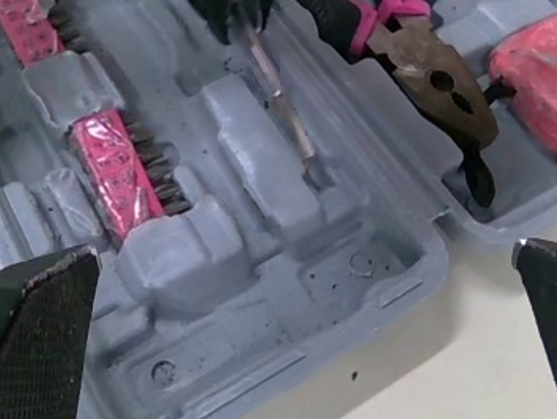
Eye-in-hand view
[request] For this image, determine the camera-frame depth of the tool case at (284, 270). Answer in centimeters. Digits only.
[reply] 20.1
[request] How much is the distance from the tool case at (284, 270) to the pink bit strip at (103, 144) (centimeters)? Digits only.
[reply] 7.4
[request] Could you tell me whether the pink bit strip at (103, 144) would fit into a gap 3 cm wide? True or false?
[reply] True.
